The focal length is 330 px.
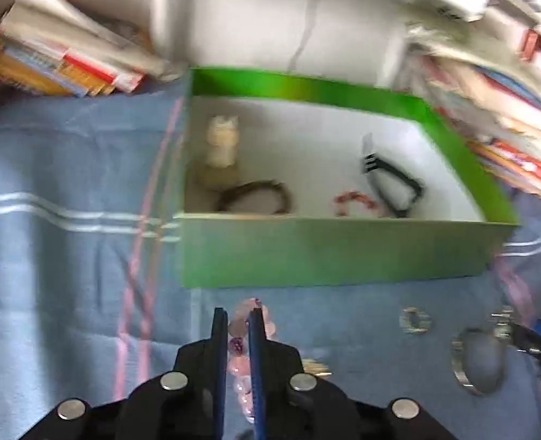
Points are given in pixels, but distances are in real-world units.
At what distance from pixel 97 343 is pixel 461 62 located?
45.0 cm

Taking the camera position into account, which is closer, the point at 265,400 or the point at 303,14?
the point at 265,400

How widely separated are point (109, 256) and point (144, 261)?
27mm

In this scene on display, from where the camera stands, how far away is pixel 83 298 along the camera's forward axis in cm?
19.3

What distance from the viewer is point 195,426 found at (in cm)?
6.5

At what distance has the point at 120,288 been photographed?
20.4 centimetres

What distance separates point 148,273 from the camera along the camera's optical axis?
0.218m

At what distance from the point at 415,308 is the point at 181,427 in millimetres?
221

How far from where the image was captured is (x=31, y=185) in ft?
0.803

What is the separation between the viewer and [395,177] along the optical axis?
34.7cm

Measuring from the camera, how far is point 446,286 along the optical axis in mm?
260

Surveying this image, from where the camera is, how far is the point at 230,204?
0.273m

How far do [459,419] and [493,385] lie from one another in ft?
0.162

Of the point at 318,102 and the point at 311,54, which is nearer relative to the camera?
the point at 318,102

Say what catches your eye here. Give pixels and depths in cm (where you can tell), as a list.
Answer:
- bracelet [243, 366]
- green box [333, 252]: 20.4 cm

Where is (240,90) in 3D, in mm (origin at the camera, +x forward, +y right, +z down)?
(321, -28, -133)

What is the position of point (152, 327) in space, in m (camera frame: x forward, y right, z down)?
(0.191, -0.073, 0.068)

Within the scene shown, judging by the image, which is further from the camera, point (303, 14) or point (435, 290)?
point (303, 14)
